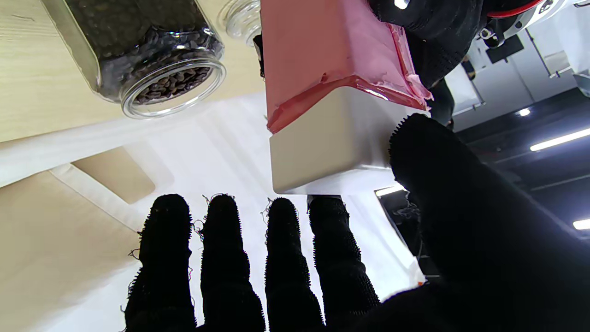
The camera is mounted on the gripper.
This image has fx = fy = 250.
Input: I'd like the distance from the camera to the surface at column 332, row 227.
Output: About 5.0 in.
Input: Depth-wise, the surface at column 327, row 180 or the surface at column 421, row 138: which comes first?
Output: I'd say the surface at column 421, row 138.
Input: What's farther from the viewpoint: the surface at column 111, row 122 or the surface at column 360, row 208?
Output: It's the surface at column 360, row 208.
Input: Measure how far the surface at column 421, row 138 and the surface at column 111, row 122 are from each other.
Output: approx 24.2 in
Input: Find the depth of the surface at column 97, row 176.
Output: It's 18.1 in away.
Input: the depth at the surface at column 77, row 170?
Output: 17.4 in, roughly.
